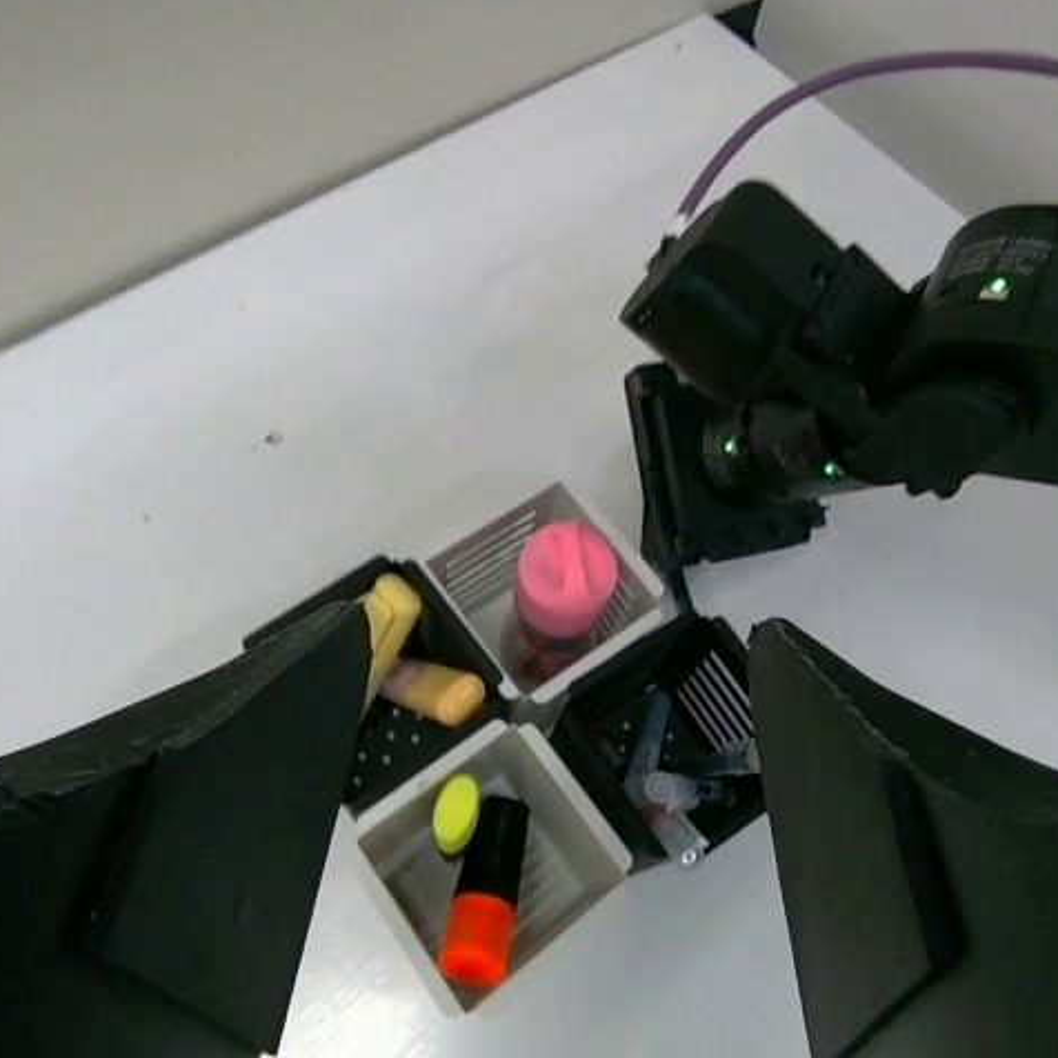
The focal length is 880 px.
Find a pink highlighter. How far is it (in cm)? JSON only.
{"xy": [567, 574], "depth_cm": 35.5}
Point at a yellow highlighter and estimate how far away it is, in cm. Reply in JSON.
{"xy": [394, 607], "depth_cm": 36.9}
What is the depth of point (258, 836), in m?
0.102
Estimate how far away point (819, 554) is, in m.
0.527
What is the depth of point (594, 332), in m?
0.578
